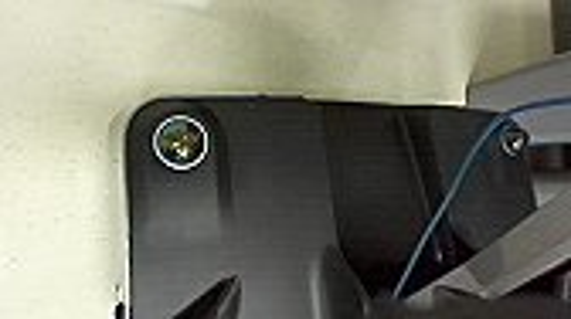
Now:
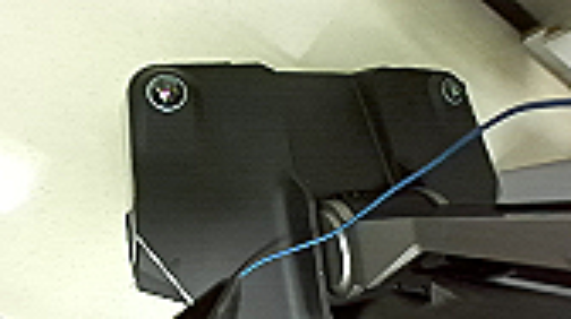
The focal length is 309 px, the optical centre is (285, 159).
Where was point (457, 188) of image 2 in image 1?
hidden
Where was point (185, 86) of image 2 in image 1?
[205, 132]
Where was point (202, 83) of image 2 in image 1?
[227, 124]
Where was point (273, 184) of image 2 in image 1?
[315, 271]
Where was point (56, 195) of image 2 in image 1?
[13, 230]
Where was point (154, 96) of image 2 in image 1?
[162, 147]
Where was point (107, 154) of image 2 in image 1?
[83, 177]
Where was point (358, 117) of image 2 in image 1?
[406, 165]
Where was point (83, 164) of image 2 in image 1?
[51, 190]
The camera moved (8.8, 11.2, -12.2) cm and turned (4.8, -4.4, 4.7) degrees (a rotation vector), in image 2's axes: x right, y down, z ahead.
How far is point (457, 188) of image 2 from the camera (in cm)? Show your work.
Same point in image 1: hidden, so can't triangulate
Depth ≈ 56.3 cm
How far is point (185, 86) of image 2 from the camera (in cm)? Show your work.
Same point in image 1: (205, 132)
Lens distortion: small
Without the rotation = (205, 132) rotated by (-4.8, 4.4, -4.7) degrees = (229, 164)
Parallax in y = 164 − 86 = 78 px
Pixels from centre = 164 − 159 = 5 px
Depth = (focal length × move down − pixels from centre × move ahead) / parallax = (309 × 11.2 − 5 × (-12.2)) / 78 = (3460.8 − (-61)) / 78 = 3521.8 / 78 = 45.2 cm
